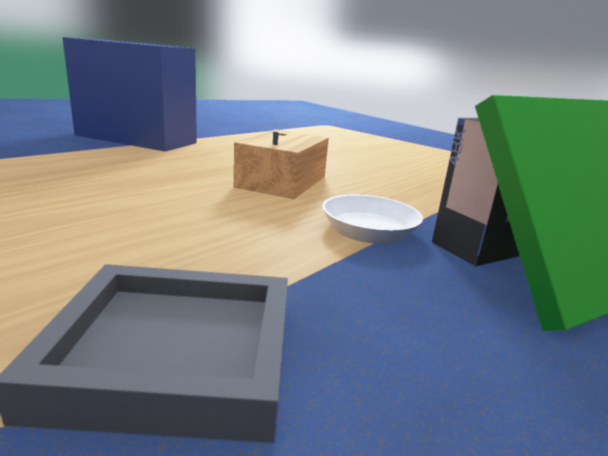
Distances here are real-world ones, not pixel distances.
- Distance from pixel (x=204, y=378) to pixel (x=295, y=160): 0.227 m
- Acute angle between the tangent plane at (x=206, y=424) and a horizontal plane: 90 deg
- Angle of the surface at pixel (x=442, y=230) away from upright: 0 deg
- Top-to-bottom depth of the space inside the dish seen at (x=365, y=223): 0.011 m
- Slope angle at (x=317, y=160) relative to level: 90 deg
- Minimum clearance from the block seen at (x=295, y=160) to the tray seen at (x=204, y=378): 0.159 m
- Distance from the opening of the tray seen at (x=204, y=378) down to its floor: 0.009 m
